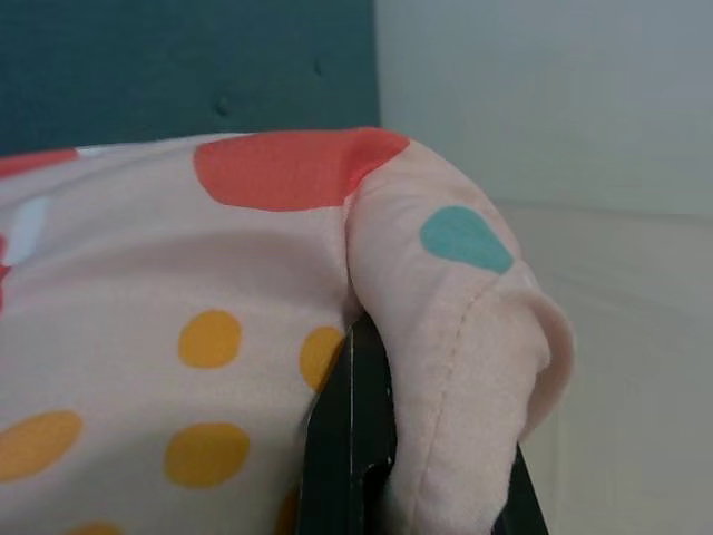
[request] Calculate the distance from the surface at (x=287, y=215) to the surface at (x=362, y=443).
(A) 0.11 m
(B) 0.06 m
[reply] B
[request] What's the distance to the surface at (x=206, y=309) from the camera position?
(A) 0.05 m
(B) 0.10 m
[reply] B
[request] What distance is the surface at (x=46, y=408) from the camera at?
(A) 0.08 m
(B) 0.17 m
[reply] A
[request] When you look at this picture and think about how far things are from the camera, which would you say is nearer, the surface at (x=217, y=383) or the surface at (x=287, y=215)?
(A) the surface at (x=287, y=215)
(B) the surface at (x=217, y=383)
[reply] B
